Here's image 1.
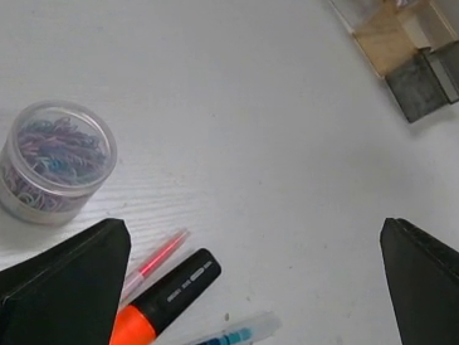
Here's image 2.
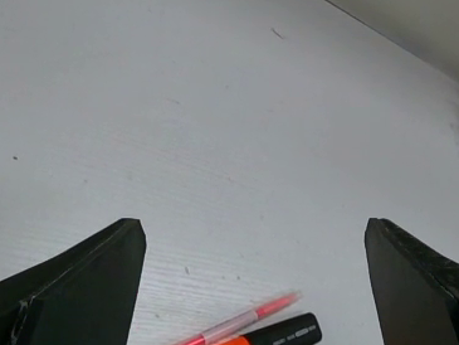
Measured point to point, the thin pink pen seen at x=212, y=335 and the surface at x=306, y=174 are 19.1 centimeters apart.
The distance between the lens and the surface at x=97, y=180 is 34.5 centimeters.
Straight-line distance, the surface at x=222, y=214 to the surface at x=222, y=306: 7.2 centimeters.
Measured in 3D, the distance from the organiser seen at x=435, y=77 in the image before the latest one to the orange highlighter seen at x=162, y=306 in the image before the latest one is 44.6 centimeters.
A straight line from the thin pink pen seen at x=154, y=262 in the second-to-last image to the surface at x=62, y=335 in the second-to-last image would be 22.6 centimeters long.
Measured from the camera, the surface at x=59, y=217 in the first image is 30.6 centimeters away.
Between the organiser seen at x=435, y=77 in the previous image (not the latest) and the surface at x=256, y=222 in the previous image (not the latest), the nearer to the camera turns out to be the surface at x=256, y=222 in the previous image (not the latest).
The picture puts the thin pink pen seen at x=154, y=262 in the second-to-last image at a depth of 32.8 centimeters.
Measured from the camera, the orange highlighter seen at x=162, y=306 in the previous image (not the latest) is 30.7 centimeters away.
